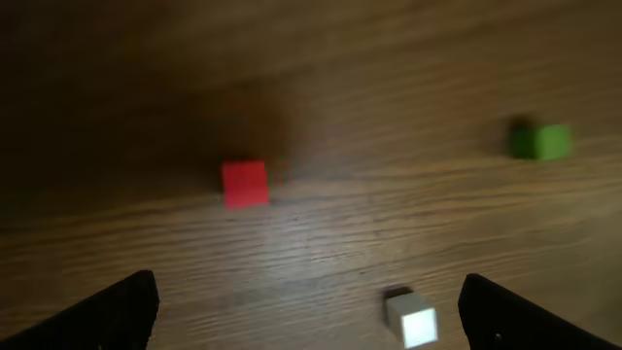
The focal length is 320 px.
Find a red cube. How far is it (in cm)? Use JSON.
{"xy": [245, 183], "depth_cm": 21.1}
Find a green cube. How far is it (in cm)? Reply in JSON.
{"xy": [542, 143], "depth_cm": 25.3}
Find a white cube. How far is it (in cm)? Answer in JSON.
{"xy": [412, 318], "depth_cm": 22.9}
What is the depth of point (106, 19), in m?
0.209
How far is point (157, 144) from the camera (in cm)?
21.8
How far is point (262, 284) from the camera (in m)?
0.234
